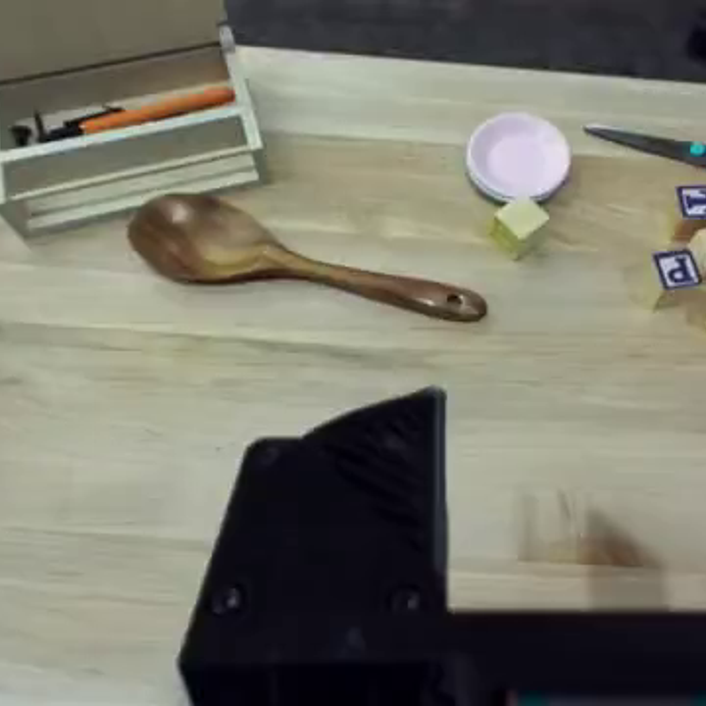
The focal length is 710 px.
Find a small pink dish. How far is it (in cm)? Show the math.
Pixel: (518, 146)
Opposite edges: (467, 157), (569, 157)
Span in the image = 569 - 467 = 102 px
Real span: about 8.0 cm
Distance from the camera = focal length * real span / span in the image = 710 * 8.0 / 102 = 55.7 cm
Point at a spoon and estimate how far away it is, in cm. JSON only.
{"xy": [195, 236], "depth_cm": 50.8}
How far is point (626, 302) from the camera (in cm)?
52.6
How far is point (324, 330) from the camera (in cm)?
50.4
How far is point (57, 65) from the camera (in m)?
0.526
